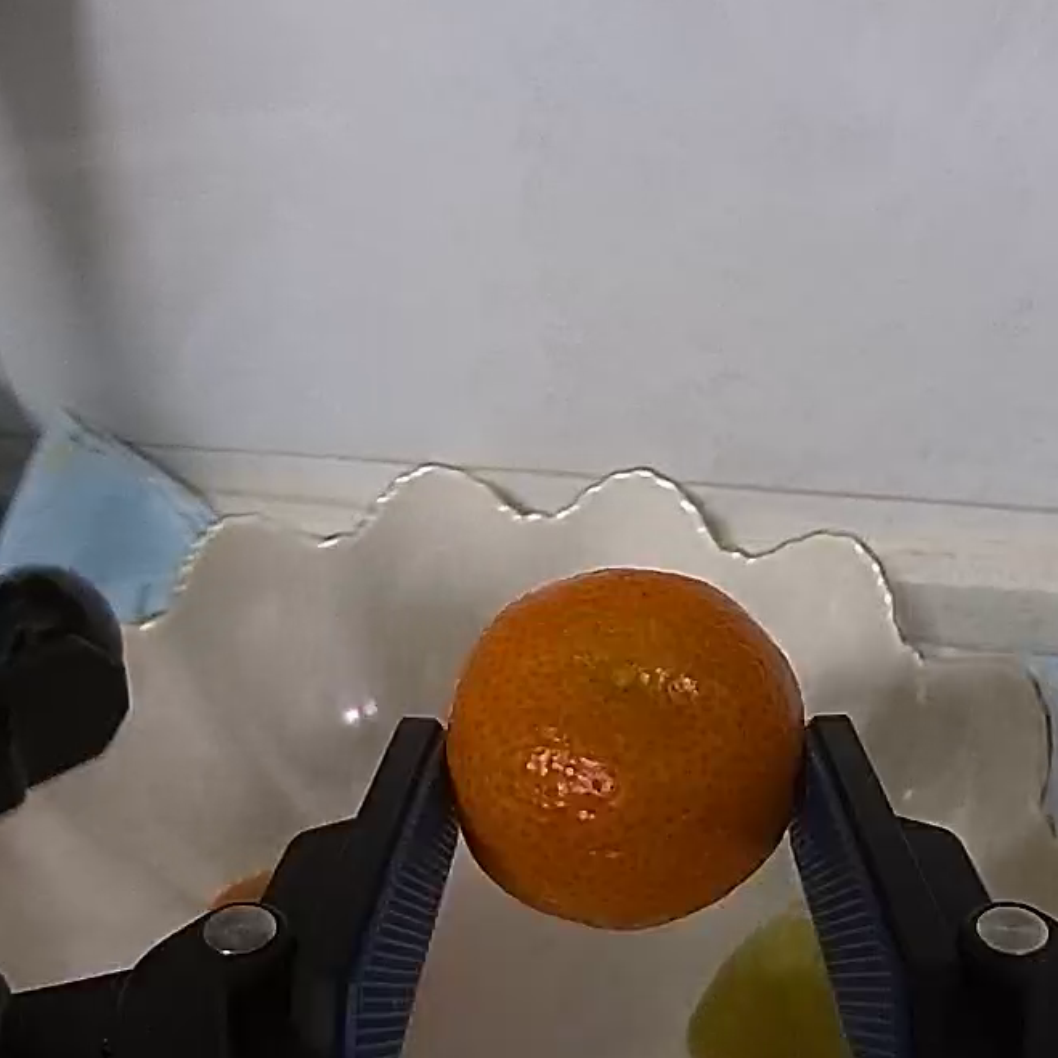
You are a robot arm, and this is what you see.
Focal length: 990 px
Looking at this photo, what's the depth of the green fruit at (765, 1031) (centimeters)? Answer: 18.1
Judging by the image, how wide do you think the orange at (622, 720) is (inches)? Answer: 1.6
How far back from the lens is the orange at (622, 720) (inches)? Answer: 4.2
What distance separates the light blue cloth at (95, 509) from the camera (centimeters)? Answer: 31.6
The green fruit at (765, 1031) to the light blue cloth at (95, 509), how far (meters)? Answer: 0.275
